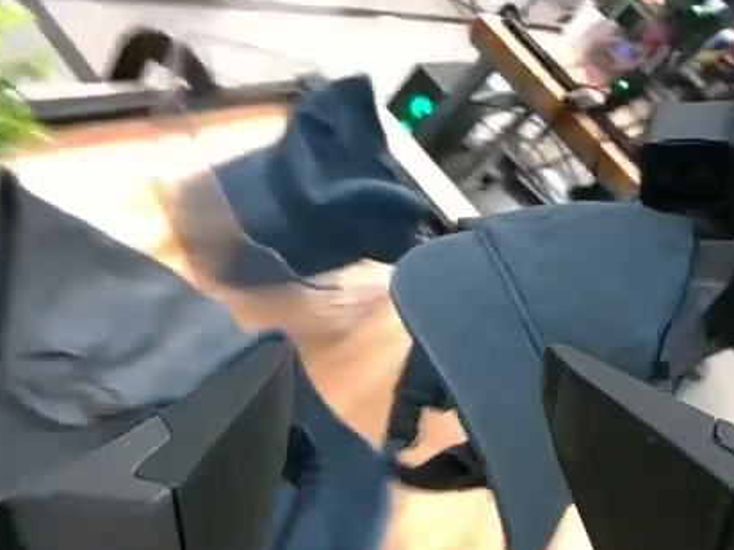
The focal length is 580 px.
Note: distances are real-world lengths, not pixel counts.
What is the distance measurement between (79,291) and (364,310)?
0.27 m

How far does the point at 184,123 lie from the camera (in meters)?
0.57

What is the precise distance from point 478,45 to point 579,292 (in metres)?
1.49

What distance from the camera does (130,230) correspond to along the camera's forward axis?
0.46 m

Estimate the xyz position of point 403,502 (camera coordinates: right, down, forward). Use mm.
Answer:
(29, 182, 460)

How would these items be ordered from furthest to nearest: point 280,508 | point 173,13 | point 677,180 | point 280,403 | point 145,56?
point 173,13, point 145,56, point 280,508, point 677,180, point 280,403

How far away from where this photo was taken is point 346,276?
0.58 metres

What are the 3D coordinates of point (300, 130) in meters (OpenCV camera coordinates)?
(-0.057, -0.123, 0.493)

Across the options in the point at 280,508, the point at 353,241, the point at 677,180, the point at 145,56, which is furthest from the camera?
the point at 145,56

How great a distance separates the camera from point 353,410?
489 millimetres

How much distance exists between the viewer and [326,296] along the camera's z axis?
554 millimetres

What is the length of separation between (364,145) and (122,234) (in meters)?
0.22

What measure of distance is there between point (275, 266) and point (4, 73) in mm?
224

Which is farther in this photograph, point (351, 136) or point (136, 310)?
point (351, 136)

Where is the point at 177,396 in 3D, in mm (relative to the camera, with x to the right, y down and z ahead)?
(-119, 76, 362)

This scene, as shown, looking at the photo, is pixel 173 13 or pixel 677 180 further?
pixel 173 13

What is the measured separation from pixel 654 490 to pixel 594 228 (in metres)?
0.24

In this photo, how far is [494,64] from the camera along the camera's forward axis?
1.58 m

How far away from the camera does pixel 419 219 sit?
1.544ft

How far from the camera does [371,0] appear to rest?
3.83 meters

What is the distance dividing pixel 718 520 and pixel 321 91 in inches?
19.26

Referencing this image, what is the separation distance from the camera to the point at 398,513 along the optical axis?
0.45m

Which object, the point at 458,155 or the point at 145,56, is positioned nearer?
the point at 145,56
